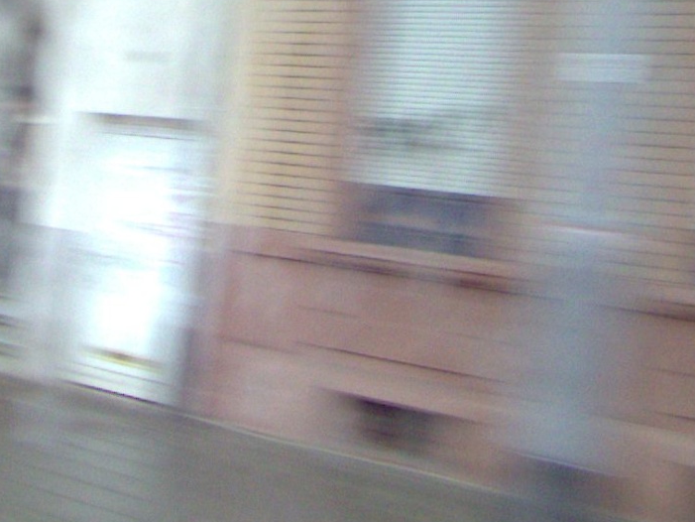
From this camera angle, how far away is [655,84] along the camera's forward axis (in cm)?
591

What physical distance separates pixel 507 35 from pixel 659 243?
62.6 inches

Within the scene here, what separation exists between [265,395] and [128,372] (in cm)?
128

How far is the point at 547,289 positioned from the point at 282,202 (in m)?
2.16

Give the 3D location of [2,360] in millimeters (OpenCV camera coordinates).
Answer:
(-2763, 787, 7550)

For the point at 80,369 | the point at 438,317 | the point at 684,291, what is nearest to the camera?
the point at 684,291

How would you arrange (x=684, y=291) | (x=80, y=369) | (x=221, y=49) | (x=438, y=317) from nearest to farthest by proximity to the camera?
(x=684, y=291) < (x=438, y=317) < (x=221, y=49) < (x=80, y=369)

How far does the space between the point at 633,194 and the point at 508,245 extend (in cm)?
120

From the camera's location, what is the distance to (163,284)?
738 cm

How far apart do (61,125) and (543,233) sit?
3.74m

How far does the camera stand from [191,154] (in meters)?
7.26

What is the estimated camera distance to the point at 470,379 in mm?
6498

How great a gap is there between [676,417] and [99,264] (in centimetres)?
414

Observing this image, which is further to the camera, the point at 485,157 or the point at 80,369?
the point at 80,369

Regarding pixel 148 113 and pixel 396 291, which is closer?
pixel 396 291

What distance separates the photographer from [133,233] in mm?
7512

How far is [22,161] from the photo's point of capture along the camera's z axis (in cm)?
811

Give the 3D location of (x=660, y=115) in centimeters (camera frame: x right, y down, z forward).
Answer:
(179, -83, 617)

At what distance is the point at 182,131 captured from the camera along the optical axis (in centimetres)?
734

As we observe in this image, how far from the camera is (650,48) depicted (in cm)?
533

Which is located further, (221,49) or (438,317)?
(221,49)

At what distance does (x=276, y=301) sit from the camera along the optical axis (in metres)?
6.94

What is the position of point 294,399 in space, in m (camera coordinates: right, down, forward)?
(-0.38, 0.91, 6.79)
